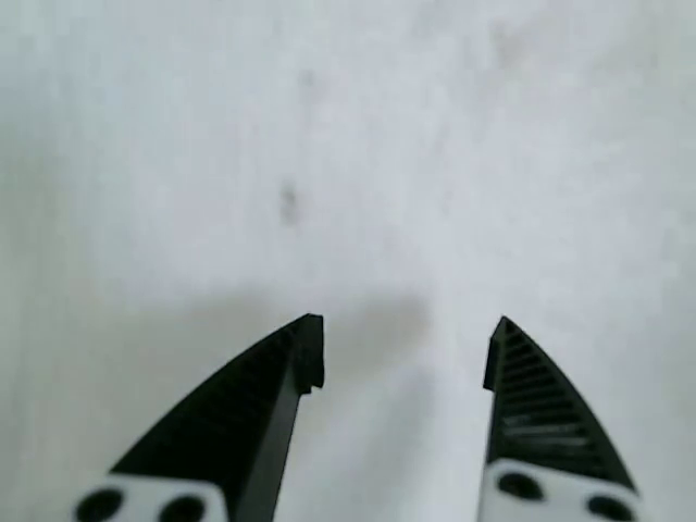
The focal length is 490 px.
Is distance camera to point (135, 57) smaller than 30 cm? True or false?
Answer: true
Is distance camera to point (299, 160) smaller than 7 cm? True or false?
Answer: false
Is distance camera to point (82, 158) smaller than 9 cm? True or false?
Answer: false
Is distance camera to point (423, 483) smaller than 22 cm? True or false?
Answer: true
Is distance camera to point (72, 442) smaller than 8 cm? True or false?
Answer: false
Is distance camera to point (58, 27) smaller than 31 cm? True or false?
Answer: true
